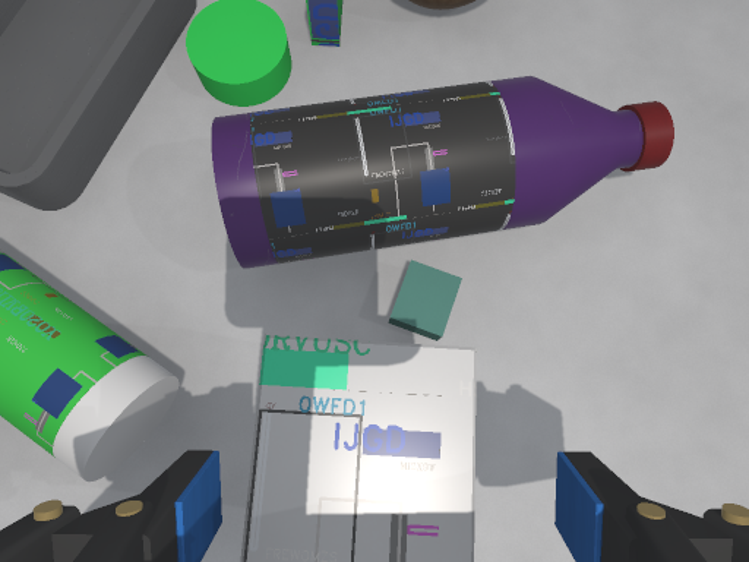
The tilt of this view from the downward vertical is 13°.
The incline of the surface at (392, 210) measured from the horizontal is 51°.
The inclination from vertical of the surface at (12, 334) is 74°.
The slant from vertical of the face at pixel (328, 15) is 0°.
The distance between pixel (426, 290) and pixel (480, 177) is 6 cm.
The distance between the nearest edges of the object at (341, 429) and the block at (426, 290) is 2 cm.
